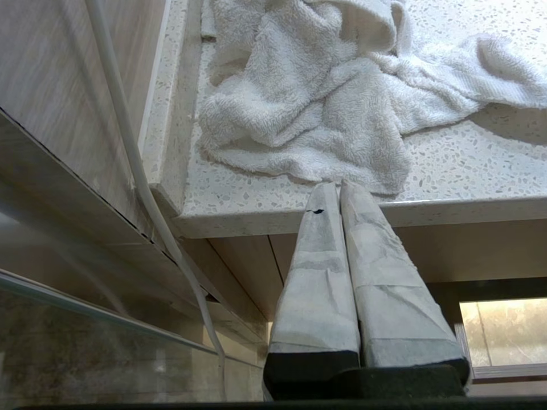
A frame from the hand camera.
the point at (452, 40) depth beyond the point at (334, 89) (cm): 7
farther from viewpoint the point at (11, 50) vs the point at (437, 213): point at (437, 213)
camera depth of the point at (325, 161) (cm): 25
nearer to lens (the point at (303, 70) / the point at (54, 175)): point at (54, 175)
line length the point at (437, 213) to the point at (11, 50) (cm): 25
